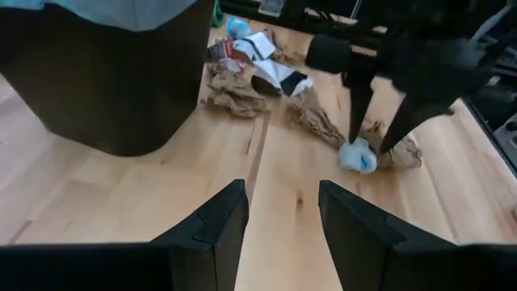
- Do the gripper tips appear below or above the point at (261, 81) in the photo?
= below
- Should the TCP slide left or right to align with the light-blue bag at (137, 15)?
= left
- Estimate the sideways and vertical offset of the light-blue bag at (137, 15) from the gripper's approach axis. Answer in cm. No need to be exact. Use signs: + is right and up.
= -9, 8
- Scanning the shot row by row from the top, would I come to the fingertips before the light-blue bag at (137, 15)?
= no
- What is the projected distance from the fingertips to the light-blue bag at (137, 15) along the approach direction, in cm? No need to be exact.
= 8
